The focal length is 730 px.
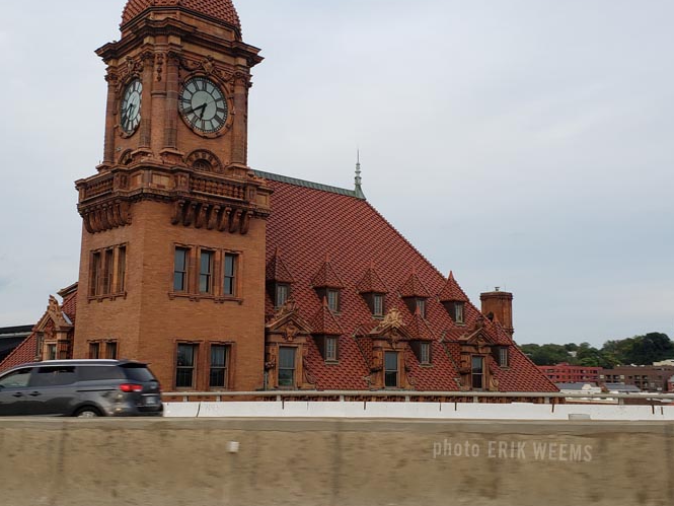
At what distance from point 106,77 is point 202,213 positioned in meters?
9.96

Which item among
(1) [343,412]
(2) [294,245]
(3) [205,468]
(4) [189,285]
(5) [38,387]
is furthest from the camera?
(2) [294,245]

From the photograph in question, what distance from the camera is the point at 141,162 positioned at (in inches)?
1307

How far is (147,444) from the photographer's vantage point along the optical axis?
9.86 meters

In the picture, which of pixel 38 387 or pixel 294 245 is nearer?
pixel 38 387

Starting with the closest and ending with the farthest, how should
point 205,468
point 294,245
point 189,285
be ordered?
point 205,468, point 189,285, point 294,245

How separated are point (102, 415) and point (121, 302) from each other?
17229 mm

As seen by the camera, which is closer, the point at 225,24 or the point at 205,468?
the point at 205,468

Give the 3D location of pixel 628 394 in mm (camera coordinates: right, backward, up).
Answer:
(8937, -22546, -4348)

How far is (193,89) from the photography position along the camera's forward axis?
118 ft

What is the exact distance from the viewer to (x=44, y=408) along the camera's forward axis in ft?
55.5

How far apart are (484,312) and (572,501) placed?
44.8 metres

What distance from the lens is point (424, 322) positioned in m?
45.3

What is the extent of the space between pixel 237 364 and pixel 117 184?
1034 cm

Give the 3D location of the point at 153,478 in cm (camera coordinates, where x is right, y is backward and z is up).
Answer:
(-247, -972, -303)

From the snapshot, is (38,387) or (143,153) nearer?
(38,387)

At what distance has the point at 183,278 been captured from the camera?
112ft

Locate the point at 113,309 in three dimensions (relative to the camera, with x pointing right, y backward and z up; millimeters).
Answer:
(-10518, -33790, -2663)

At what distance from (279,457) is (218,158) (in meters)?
28.9

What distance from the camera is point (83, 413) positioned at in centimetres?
1681

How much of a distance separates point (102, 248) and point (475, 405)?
1920 cm

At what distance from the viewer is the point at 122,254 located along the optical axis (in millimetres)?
34251

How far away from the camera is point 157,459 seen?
9764mm
